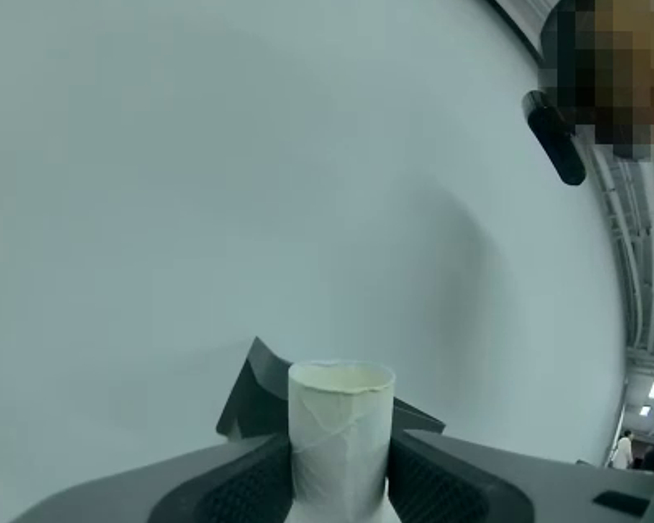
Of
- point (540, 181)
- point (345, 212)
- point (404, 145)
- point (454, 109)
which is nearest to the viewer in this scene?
point (345, 212)

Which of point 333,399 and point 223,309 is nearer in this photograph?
point 333,399

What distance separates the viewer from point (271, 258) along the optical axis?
227 millimetres

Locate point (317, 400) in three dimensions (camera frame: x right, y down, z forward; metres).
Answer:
(-0.003, 0.044, 0.070)

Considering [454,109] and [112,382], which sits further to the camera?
[454,109]

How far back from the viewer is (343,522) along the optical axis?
6.0 centimetres

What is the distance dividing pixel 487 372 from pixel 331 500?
0.397 m

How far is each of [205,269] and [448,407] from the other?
359 millimetres

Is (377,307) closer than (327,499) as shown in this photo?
No

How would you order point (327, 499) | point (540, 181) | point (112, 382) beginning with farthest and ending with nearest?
point (540, 181), point (112, 382), point (327, 499)

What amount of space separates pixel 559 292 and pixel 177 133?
786mm

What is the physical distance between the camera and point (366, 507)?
0.063 m

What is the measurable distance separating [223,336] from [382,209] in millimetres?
217

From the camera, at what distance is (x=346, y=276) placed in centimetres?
25.5

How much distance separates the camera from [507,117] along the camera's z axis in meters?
0.495

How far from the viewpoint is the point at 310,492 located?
6.5cm

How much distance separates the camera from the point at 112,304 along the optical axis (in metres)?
0.166

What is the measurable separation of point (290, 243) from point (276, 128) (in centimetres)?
12.2

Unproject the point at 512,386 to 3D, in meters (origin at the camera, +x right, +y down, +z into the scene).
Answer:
(0.364, 0.225, 0.368)

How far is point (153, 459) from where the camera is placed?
151 millimetres

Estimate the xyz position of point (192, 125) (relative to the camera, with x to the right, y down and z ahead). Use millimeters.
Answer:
(-125, -133, 215)

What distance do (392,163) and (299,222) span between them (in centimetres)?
15.1

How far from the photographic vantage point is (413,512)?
5.4 centimetres
